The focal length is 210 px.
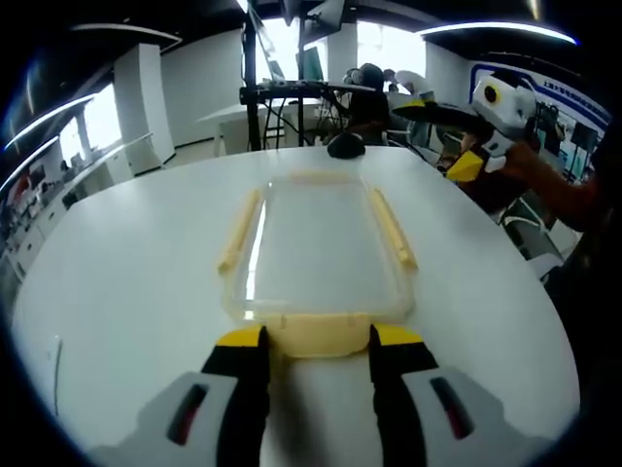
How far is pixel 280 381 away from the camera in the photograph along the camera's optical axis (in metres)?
0.096

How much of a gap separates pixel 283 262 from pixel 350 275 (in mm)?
56

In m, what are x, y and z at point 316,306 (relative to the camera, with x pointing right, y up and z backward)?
(0.001, -0.051, -0.135)

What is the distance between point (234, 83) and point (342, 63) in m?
2.472

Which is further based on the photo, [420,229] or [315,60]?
[315,60]

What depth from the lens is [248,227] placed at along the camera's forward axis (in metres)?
0.196

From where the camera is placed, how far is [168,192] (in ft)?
0.941

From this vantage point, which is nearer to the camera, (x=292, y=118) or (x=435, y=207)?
(x=435, y=207)

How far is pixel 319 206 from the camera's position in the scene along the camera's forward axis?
230 mm

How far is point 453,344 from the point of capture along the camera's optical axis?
10.3 centimetres

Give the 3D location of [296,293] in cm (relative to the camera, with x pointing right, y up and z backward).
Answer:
(-1.3, -4.4, -14.4)

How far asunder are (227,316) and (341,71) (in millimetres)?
5194

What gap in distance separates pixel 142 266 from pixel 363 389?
0.233 m

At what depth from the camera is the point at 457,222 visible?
20.7 centimetres

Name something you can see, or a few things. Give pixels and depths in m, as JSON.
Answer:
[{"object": "side latches", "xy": [393, 230], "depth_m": 0.178}, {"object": "storage box", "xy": [318, 251], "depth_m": 0.177}]

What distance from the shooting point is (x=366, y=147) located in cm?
41.8

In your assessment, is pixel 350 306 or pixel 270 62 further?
pixel 270 62

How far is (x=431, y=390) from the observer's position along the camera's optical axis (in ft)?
0.151
